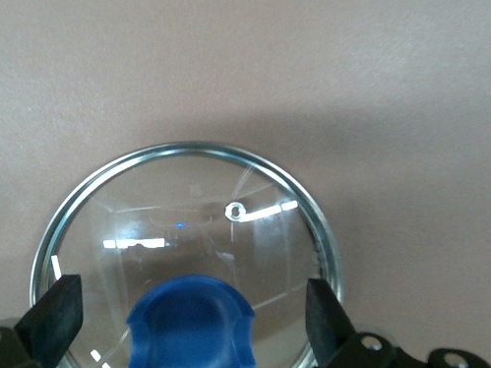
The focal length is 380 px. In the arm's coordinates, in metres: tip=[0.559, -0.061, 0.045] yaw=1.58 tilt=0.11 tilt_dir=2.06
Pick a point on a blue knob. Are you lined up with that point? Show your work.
Blue knob: at (191, 335)
Where the gripper would land: (194, 293)
Gap right in the image ≈ -0.002 m
Gap up in the image ≈ -0.018 m
Image right, in the arm's axes = (cos(yaw), sin(yaw)) = (cos(1.58), sin(1.58)) = (-0.009, 1.000)
Image up, in the arm's axes = (-sin(yaw), cos(yaw)) = (-1.000, -0.009)
Move = gap right × image right + gap up × image up = -0.002 × (-0.009, 1.000) + (-0.018) × (-1.000, -0.009) = (0.018, -0.002) m
New position = tip + move = (0.559, -0.061) + (0.018, -0.002) = (0.577, -0.063) m
Length of the move = √(0.018² + (-0.002)²) = 0.018 m
Lined up (within 0.02 m)? 0.018 < 0.02, so yes
